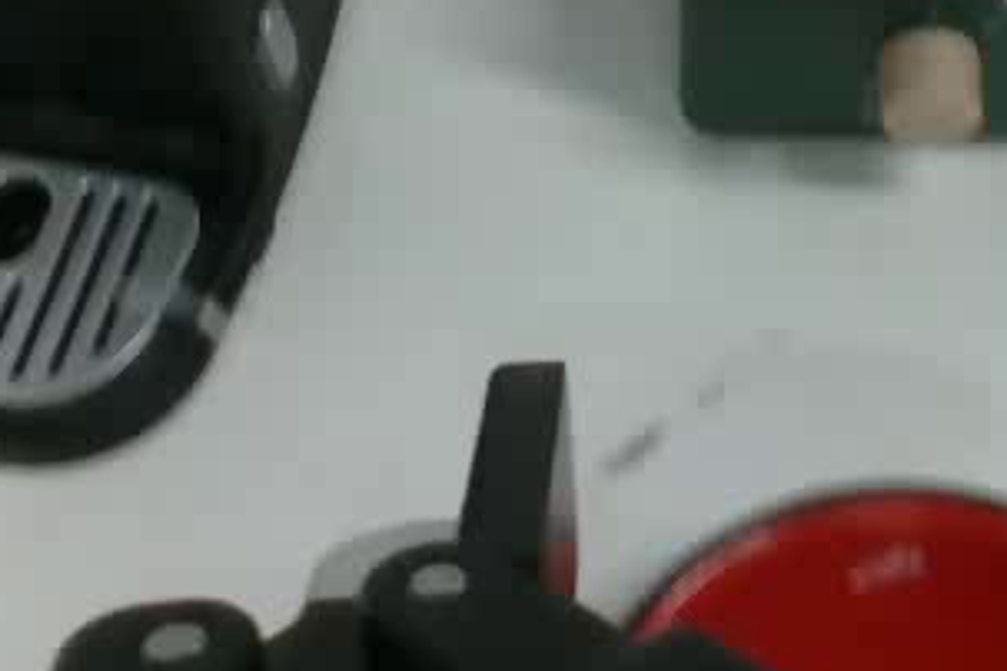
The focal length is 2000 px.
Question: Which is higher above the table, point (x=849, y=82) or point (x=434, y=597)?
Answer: point (x=434, y=597)

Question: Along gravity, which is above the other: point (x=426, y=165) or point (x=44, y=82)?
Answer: point (x=44, y=82)

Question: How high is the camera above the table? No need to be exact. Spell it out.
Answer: fifty centimetres

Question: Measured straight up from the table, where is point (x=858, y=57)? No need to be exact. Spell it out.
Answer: five centimetres

